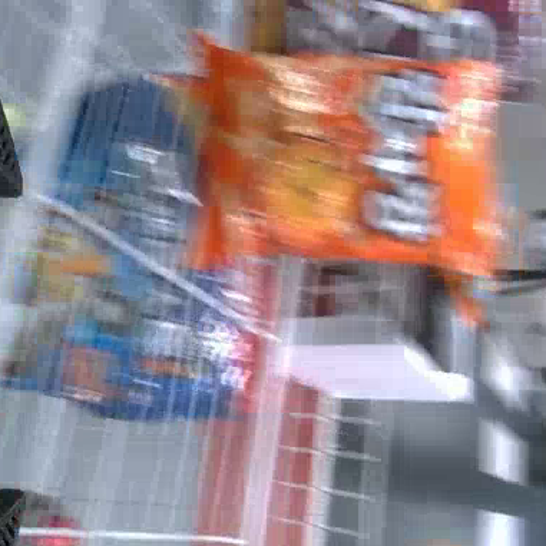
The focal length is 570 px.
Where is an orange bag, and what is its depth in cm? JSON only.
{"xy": [340, 158], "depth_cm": 38.3}
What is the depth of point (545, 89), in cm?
165.0
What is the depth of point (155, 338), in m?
0.447
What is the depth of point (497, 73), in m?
0.442
